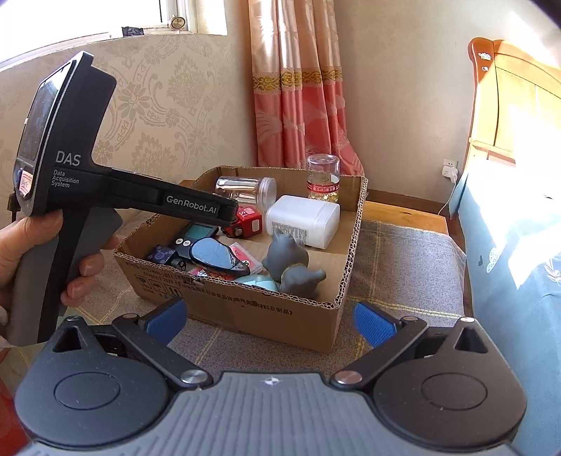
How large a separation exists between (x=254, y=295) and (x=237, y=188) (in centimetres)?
23.6

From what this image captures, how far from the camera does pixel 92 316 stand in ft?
0.94

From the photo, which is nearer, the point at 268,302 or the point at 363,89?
the point at 268,302

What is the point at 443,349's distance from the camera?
6.1cm

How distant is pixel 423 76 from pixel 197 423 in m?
1.43

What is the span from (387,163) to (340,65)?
583mm

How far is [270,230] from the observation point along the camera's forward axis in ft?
1.14

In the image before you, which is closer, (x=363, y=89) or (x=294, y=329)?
(x=294, y=329)

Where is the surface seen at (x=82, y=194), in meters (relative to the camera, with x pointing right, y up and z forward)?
(-0.101, 0.025, 0.111)

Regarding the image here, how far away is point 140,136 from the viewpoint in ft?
1.47

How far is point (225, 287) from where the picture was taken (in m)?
0.21

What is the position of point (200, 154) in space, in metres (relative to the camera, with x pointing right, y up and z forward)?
(-0.188, 0.228, 0.653)

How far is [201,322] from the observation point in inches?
10.80

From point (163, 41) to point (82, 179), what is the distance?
0.52 metres

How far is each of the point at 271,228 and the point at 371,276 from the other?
0.14 m

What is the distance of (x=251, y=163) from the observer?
0.93 m

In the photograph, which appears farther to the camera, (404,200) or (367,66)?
(404,200)

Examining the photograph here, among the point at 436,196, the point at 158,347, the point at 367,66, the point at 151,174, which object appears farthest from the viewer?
the point at 436,196

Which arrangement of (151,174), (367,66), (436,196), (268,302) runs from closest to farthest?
(268,302), (151,174), (367,66), (436,196)

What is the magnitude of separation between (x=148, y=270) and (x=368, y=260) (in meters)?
0.27

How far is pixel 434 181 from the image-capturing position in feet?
4.03

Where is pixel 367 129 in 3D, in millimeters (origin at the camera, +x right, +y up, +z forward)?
(505, 582, 1212)

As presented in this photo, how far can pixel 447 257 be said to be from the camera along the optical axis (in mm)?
311
